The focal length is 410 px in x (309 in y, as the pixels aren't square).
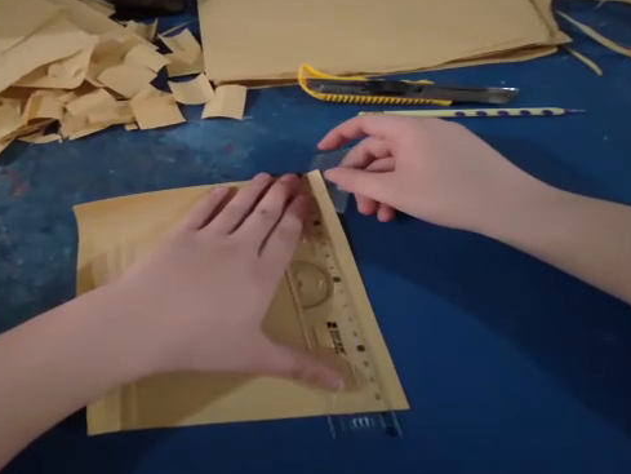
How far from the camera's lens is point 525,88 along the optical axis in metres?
0.356

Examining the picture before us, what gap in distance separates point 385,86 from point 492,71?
0.094 meters

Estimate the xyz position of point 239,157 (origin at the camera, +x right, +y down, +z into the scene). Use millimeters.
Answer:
(-59, -82, 314)

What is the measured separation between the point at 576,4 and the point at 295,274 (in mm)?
406

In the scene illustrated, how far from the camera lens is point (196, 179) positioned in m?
0.305

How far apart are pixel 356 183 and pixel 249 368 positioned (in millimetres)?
153

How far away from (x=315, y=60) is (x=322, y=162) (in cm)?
13.8

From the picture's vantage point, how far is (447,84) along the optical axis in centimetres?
34.1

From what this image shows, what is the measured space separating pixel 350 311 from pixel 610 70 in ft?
1.087

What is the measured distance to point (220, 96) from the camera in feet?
1.057

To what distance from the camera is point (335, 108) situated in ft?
1.116

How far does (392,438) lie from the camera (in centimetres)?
26.5

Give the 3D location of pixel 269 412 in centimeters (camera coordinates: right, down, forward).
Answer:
(-2.9, 12.4, 26.1)

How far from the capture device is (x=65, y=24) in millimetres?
304

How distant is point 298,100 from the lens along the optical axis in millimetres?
337

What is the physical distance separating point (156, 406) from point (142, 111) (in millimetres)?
279

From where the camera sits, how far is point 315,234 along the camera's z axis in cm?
29.9

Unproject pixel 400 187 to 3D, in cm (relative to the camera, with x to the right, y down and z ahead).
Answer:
(4.9, -4.2, 26.9)
